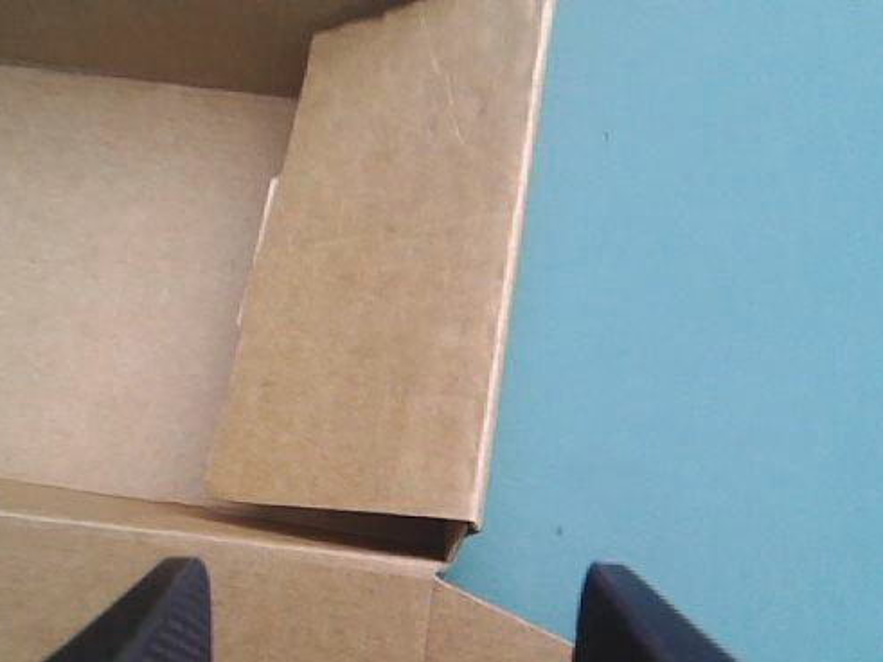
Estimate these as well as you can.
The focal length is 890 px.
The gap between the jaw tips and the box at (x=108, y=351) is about 25.7 centimetres.
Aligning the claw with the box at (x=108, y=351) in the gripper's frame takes 11.0 centimetres to the left and 3.6 centimetres down.
